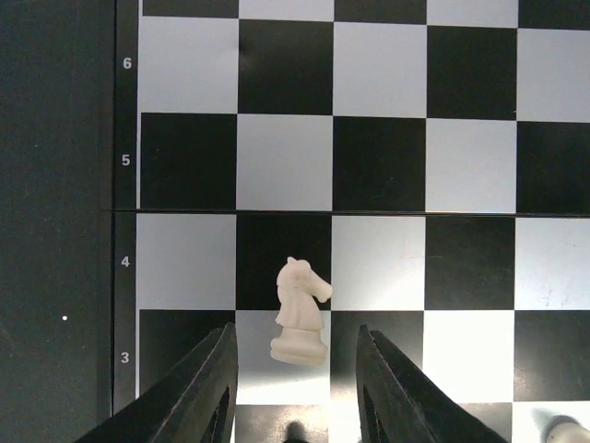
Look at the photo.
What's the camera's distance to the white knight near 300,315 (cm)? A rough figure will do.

11 cm

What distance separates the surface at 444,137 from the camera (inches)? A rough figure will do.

5 in

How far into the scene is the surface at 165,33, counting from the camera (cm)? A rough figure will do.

12 cm

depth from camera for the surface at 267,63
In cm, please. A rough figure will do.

12 cm

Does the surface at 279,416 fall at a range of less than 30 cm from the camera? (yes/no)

Yes

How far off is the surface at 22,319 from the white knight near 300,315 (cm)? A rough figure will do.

10 cm

